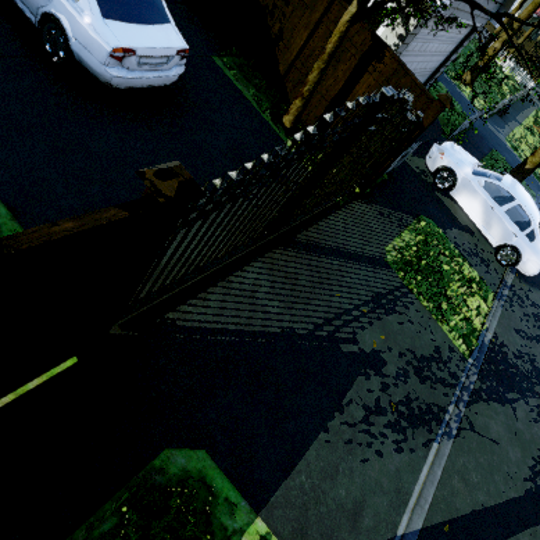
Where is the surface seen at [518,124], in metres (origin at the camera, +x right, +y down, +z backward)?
(14.12, -8.25, -23.82)

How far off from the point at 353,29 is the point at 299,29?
121 cm

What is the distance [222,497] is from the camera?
15.2 ft

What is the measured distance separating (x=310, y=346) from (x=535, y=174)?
18999 millimetres

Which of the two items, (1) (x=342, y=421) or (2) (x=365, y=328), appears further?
(2) (x=365, y=328)

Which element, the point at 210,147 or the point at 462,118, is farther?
the point at 462,118

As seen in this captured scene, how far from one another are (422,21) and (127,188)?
684 centimetres

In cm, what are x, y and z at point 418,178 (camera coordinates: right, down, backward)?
(414, -253, -1189)

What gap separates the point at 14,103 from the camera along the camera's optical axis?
601 centimetres

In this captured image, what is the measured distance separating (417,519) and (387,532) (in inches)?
23.9

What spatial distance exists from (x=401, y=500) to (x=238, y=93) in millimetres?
7789

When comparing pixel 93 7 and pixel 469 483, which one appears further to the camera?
pixel 469 483

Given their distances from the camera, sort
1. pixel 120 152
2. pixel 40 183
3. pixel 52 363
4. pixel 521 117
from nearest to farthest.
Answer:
pixel 52 363
pixel 40 183
pixel 120 152
pixel 521 117

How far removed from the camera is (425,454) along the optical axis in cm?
651

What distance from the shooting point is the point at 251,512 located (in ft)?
15.5

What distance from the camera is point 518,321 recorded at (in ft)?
34.7

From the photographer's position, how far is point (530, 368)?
9586mm

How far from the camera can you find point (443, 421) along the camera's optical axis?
7.14m

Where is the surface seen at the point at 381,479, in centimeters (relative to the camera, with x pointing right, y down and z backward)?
(151, 281, -582)

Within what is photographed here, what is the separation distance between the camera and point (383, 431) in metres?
6.29

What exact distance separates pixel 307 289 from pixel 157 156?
3.03 metres

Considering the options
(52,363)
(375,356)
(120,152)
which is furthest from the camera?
(375,356)

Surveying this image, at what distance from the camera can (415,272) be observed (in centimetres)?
911
